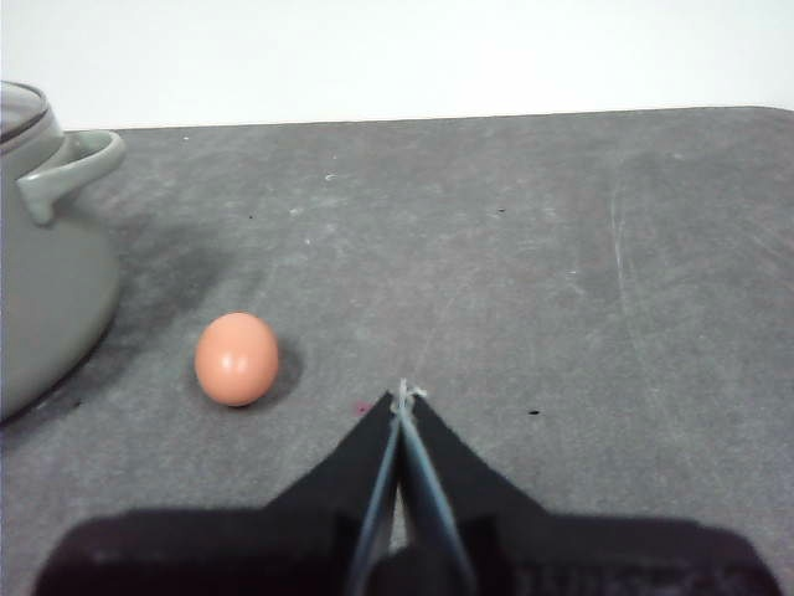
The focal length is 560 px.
If the gripper's lateral error is its position minus the lid's, with leftward positive in the camera view, is that error positive or negative? negative
What sign is the egg at (236, 363)'s horizontal offset from centre if leftward counts as positive, positive or negative? positive
When packing items in order from the camera's right side to its left side, would the gripper be packed before the egg at (236, 363)? yes
If a loop walks image rows from top to bottom, which of the egg at (236, 363) or the lid does it hit last? the egg
If the lid were moved to the opposite side of the gripper, would it then be to the left of the gripper from the camera's view? no
If you slide a card upward over the picture from the bottom, which of the egg at (236, 363) or the lid disappears sooner? the egg
